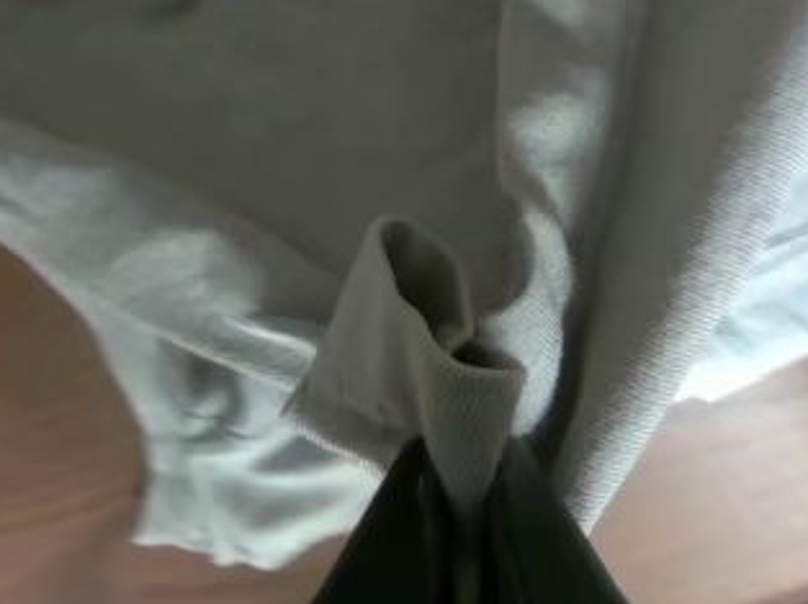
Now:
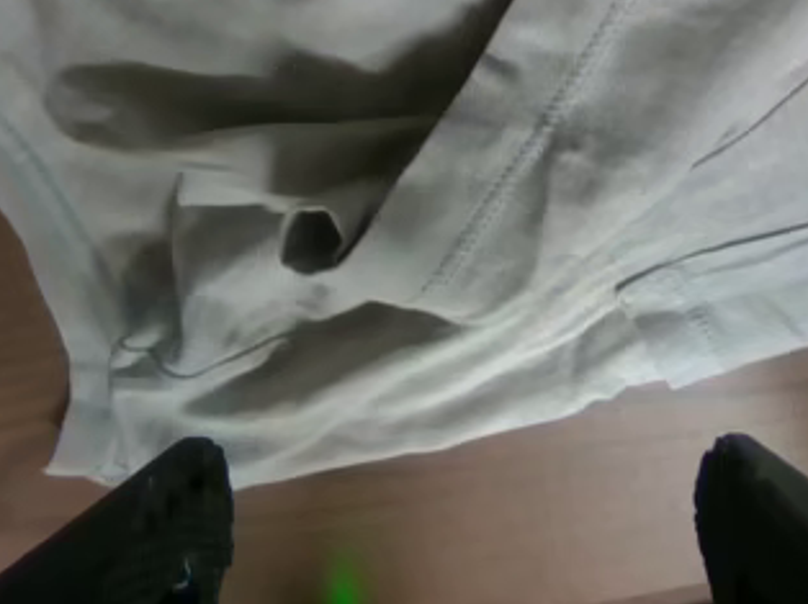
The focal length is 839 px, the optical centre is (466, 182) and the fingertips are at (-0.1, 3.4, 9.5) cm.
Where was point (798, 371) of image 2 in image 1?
out of view
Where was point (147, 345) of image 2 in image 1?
[213, 412]
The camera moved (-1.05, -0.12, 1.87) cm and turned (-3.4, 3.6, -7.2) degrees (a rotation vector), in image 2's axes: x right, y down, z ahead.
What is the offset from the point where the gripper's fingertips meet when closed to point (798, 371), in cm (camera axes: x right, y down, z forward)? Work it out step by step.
Same point in image 1: out of view, so can't triangulate
Depth by eye: about 25.8 cm
Right of the camera = (x - centre x) * depth / focal length = (798 - 466) * 25.8 / 839 = 10.2 cm
Down from the camera = (y - centre y) * depth / focal length = (371 - 182) * 25.8 / 839 = 5.8 cm
Offset = (right, down, depth) - fingertips = (10.2, 5.8, 25.8) - (-0.1, 3.4, 9.5) = (10.3, 2.4, 16.3) cm
Would the fingertips close on that exact spot? no
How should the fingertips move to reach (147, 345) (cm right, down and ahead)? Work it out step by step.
Same point in image 1: (213, 412)
Lens distortion: small
Without the rotation = (213, 412) rotated by (3.4, -3.6, 7.2) degrees = (134, 327)
Shift in y = 327 - 345 = -18 px
Pixels from centre = 327 - 182 = 145 px
Depth = (focal length * move down - pixels from centre * move ahead) / shift = (839 * (-0.12) - 145 * 1.87) / (-18) = (-100.68 - 271.15) / (-18) = -371.83 / (-18) = 20.7 cm
Right of the camera = (x - centre x) * depth / focal length = (147 - 466) * 20.7 / 839 = -7.9 cm
Down from the camera = (y - centre y) * depth / focal length = (345 - 182) * 20.7 / 839 = 4.0 cm
Offset = (right, down, depth) - fingertips = (-7.9, 4.0, 20.7) - (-0.1, 3.4, 9.5) = (-7.8, 0.6, 11.2) cm
Would the fingertips close on that exact spot? no
